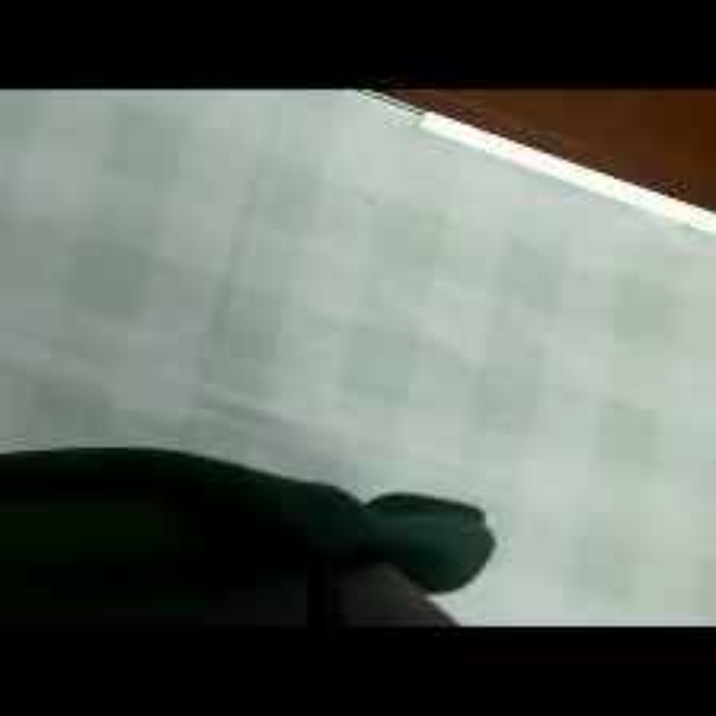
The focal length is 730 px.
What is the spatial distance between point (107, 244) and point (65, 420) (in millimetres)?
103

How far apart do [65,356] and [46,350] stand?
1.1cm

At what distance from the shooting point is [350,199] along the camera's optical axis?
44.9cm

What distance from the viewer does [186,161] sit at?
432mm

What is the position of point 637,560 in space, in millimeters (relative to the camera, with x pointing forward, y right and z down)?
(448, 199, 100)

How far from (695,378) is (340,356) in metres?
0.234

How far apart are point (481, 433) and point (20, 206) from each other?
11.67 inches

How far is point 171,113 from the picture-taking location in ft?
1.419

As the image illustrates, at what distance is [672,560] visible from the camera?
17.79 inches

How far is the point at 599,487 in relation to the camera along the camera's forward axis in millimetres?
450

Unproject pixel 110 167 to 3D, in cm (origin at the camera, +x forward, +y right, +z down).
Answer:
(42.2, -11.5, -13.2)

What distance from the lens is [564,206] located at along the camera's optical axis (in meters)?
0.472

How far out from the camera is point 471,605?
1.404ft

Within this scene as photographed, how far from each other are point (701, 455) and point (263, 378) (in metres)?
0.282

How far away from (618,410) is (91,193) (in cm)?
34.5

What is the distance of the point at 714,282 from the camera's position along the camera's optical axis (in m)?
0.487

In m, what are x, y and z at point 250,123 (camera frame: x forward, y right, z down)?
(0.441, -0.036, -0.166)

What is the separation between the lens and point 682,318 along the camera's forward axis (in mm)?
480
